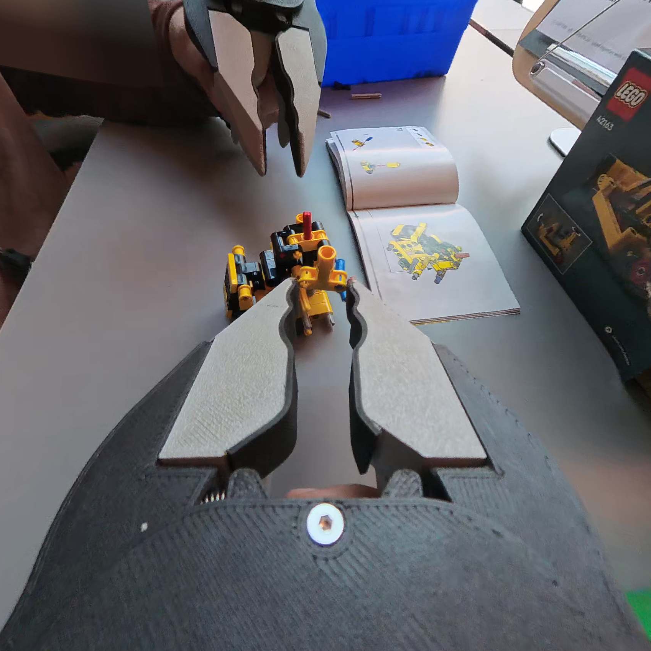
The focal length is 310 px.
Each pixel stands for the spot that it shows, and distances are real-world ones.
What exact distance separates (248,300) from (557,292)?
22.0 centimetres

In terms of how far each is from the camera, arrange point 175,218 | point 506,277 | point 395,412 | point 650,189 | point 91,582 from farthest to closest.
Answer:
1. point 175,218
2. point 506,277
3. point 650,189
4. point 395,412
5. point 91,582

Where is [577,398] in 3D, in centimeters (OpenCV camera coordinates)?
(14.8, 4.2, 18.4)

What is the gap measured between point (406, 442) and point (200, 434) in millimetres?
45

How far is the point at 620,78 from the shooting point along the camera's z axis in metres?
0.17

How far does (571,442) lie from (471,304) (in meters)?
0.10

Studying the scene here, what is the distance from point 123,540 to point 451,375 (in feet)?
0.26

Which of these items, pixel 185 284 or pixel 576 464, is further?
pixel 185 284

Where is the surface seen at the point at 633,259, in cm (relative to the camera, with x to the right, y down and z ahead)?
(17.6, -3.9, 17.6)

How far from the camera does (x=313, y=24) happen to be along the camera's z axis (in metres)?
0.21

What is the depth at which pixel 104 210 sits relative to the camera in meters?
0.26

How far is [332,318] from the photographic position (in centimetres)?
20.2

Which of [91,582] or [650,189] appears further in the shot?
[650,189]

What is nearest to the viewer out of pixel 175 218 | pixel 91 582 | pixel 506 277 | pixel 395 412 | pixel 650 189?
pixel 91 582

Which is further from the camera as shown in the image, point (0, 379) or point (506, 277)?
point (506, 277)

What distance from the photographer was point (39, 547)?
5.52 inches

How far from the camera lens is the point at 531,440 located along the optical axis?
0.07m

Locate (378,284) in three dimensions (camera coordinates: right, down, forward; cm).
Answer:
(3.8, -3.1, 22.1)

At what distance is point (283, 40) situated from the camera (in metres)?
0.20

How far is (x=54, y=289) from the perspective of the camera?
21.3cm

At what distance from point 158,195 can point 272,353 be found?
0.26 m

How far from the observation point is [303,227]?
164mm

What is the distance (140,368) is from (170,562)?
16.4 cm
